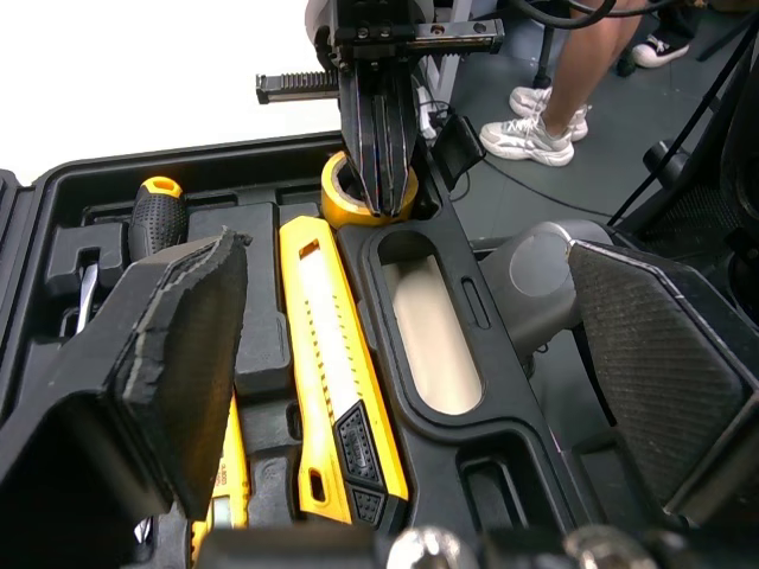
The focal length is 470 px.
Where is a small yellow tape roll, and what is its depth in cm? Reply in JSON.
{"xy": [344, 210], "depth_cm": 23.1}
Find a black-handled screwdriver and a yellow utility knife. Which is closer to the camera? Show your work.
Black-handled screwdriver: pixel (159, 213), depth ≈ 22.7 cm
Yellow utility knife: pixel (351, 483), depth ≈ 16.5 cm
Compare the depths: 16.5 < 22.7
Answer: yellow utility knife
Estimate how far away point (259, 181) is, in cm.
26.3
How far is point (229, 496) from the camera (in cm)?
16.4
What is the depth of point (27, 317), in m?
0.196
